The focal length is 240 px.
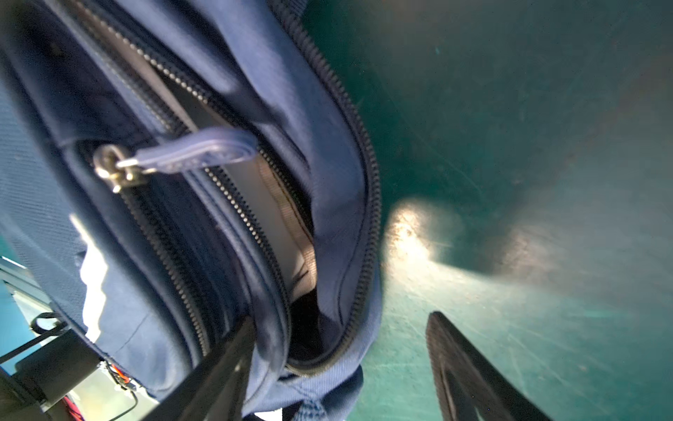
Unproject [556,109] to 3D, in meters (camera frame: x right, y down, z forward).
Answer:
(0.079, -0.032, 0.084)

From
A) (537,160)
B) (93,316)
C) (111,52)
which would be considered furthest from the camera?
(93,316)

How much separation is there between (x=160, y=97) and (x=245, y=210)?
0.041m

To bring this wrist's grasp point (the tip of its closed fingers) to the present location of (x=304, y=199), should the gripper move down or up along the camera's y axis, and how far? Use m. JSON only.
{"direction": "up", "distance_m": 0.053}

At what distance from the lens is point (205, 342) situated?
0.089 metres

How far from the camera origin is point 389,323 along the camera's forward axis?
0.460ft

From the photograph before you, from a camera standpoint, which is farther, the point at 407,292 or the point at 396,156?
the point at 407,292

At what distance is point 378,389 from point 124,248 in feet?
0.544

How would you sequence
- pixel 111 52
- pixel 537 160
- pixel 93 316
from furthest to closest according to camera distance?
pixel 93 316 > pixel 537 160 > pixel 111 52

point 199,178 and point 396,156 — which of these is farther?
point 396,156

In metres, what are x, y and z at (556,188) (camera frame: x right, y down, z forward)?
(0.086, -0.006, 0.091)

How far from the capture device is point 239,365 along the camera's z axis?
0.287 feet

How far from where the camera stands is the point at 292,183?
0.327 ft

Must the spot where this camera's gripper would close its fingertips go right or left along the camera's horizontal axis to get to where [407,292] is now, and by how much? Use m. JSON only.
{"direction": "right", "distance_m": 0.039}

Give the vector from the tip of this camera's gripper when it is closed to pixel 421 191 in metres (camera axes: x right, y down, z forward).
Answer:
(0.040, -0.057, 0.014)

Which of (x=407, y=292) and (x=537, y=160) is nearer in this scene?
(x=537, y=160)

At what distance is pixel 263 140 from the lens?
0.303ft

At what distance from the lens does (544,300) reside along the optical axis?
105 mm

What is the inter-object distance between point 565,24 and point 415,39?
4.6 cm

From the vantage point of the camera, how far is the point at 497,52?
0.085m

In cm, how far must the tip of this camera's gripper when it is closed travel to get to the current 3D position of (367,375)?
8.9

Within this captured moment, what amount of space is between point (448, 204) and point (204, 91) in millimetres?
105

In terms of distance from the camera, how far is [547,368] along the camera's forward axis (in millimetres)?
114

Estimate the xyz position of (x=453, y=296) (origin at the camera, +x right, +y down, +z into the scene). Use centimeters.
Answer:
(6.0, 4.3, 12.0)

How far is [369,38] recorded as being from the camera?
98 millimetres

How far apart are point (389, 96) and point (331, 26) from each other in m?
0.038

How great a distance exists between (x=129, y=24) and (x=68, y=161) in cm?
4.1
